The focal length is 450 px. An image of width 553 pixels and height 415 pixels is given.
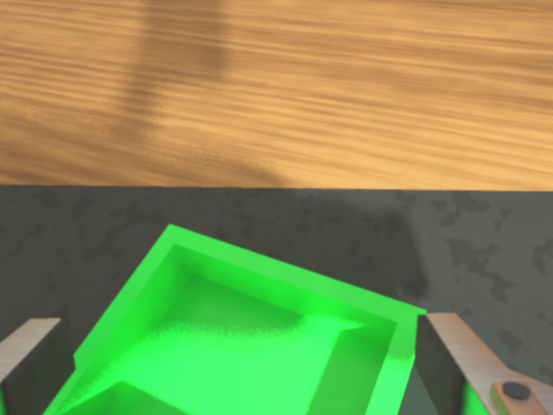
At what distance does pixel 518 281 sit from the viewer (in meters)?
0.160

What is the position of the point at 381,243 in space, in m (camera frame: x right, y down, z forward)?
(0.042, 0.014, 0.179)

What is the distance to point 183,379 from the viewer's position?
153 millimetres

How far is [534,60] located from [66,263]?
0.822ft

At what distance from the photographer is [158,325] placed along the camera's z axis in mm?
168

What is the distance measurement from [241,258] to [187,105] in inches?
5.12

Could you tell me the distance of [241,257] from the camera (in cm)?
15.5

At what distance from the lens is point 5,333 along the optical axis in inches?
7.06

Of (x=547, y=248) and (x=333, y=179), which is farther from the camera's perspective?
(x=333, y=179)

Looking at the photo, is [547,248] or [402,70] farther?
[402,70]

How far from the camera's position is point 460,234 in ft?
0.578

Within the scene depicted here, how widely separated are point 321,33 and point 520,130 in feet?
0.439

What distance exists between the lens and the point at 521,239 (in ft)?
0.560

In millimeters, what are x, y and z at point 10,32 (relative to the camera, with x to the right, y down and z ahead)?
(-199, -131, 344)

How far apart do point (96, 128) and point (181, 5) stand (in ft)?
0.431

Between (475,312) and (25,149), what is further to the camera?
(25,149)

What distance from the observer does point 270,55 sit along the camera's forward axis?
0.274 m

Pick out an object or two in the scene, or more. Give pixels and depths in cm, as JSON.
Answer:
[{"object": "tray", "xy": [233, 362], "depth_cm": 15.4}]
